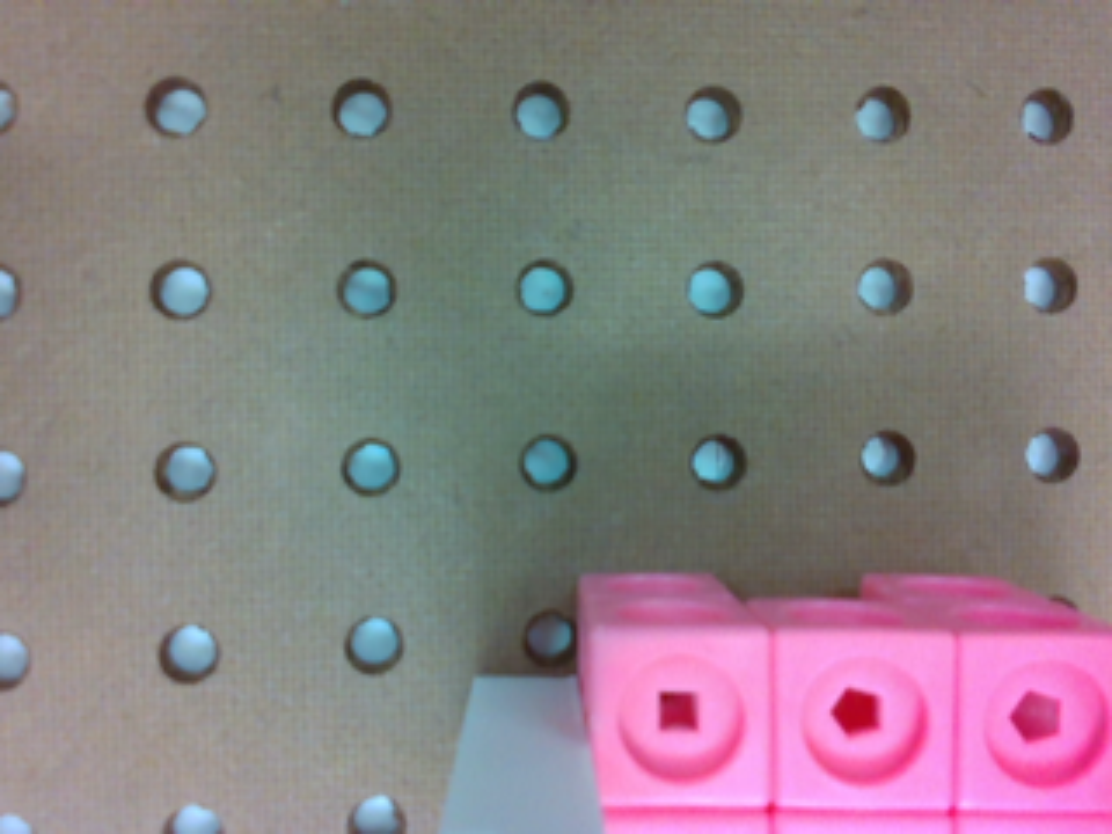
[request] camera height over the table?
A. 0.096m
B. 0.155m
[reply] B
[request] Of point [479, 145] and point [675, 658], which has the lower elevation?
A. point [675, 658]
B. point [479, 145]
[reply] B
